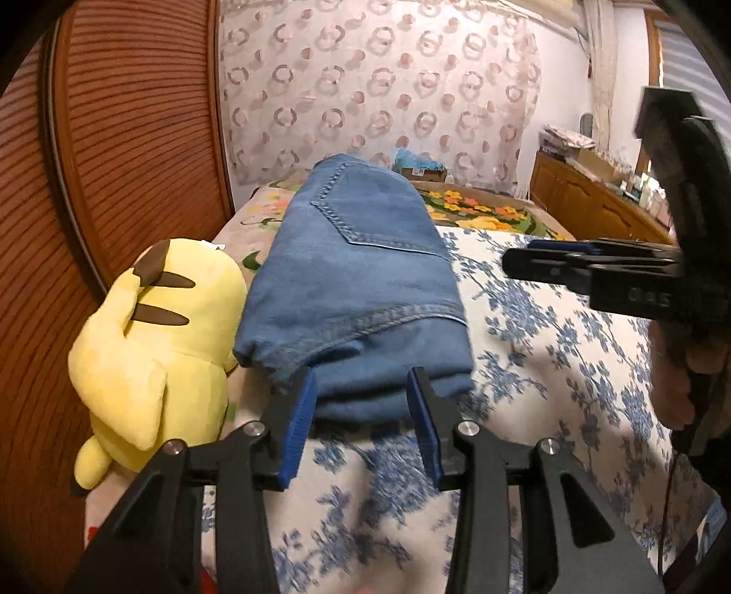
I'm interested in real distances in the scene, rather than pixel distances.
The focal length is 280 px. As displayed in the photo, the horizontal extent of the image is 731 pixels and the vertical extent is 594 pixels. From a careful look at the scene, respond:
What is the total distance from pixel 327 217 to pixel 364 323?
11.8 centimetres

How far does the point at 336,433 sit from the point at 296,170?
200.4cm

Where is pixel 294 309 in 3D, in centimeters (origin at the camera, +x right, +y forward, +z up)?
(-4.1, 16.5, -0.3)

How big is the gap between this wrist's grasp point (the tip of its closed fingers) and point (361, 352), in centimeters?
2.8

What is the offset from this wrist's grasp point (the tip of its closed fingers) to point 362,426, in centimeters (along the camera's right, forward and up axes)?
(0.0, 2.9, -4.0)

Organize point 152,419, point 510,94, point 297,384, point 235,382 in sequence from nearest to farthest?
point 297,384
point 152,419
point 235,382
point 510,94

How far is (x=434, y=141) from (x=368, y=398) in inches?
79.68

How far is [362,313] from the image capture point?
0.542 ft

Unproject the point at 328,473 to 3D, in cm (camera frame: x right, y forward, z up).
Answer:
(-1.9, 13.6, -9.5)

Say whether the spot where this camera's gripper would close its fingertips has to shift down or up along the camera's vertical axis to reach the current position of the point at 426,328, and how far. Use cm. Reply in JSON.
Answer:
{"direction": "up", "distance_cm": 2.0}

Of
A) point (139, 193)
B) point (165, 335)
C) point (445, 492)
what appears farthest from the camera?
point (139, 193)

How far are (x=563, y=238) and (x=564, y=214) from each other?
0.850 metres

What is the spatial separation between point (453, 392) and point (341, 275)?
4.04 inches

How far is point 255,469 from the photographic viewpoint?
0.062m

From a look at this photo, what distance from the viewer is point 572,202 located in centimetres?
143.1

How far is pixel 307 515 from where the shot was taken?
11.7cm

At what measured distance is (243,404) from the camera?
164 mm

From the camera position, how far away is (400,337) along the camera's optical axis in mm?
159

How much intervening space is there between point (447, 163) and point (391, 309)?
6.619 ft

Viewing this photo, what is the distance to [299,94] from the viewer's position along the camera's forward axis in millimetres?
1437

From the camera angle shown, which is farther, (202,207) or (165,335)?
(202,207)

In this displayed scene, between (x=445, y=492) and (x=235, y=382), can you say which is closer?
(x=445, y=492)

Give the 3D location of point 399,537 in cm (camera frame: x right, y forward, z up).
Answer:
(1.9, 10.9, -12.2)

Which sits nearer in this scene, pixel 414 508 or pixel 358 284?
pixel 414 508

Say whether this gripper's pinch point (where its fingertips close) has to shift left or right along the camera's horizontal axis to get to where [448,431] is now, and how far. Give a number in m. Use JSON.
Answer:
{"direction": "right", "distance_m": 0.026}

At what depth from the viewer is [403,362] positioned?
152 millimetres

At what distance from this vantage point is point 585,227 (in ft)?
4.407
